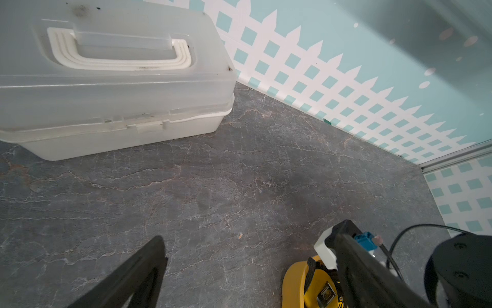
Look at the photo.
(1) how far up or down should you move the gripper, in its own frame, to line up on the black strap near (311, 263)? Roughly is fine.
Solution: down: 6 in
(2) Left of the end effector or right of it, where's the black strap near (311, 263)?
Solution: right
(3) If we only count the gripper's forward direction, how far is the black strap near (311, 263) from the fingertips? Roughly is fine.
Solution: 3 in
